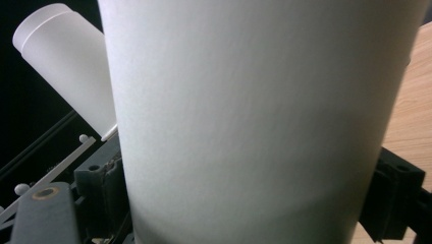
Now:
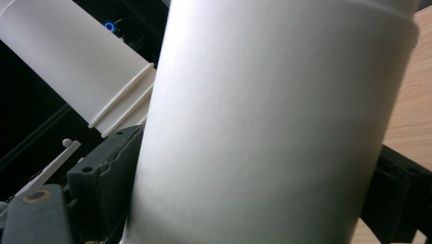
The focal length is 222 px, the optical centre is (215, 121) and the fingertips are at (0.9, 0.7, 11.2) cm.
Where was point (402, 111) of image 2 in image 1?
[398, 125]
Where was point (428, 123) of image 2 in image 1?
[422, 138]
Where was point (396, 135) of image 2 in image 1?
[392, 149]
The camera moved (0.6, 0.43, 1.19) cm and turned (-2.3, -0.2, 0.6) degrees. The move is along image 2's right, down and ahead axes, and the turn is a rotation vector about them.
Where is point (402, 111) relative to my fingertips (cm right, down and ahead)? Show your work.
Same point in image 1: (398, 125)
Lens distortion: small
With the camera's turn undone = (398, 125) rotated by (2.3, 0.2, -0.6) degrees = (399, 114)
Shift in x = 399 - 402 = -3 px, too small to triangulate
Depth by eye ≈ 25.5 cm
Right of the camera ≈ 21.8 cm
Down from the camera ≈ -1.2 cm
Offset = (right, down, depth) - fingertips = (21.8, -1.2, 25.5) - (0.9, 0.7, 11.2) = (20.9, -1.9, 14.3) cm
Would the fingertips close on that exact spot? no
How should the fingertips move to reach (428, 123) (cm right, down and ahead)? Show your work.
Same point in image 1: (422, 138)
Lens distortion: small
With the camera's turn undone = (422, 138) rotated by (2.3, 0.2, -0.6) degrees = (423, 127)
Shift in x = 423 - 428 = -5 px, too small to triangulate
Depth by eye ≈ 22.5 cm
Right of the camera ≈ 21.8 cm
Down from the camera ≈ 0.2 cm
Offset = (right, down, depth) - fingertips = (21.8, 0.2, 22.5) - (0.9, 0.7, 11.2) = (20.9, -0.5, 11.3) cm
Would the fingertips close on that exact spot? no
